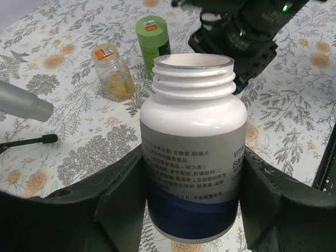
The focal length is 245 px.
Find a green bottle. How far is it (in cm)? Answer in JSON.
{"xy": [154, 34], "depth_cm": 36.8}
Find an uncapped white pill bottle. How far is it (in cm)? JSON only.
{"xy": [193, 133], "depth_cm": 9.2}
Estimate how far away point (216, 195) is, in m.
0.107
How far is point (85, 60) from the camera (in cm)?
48.9
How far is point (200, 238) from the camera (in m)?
0.117
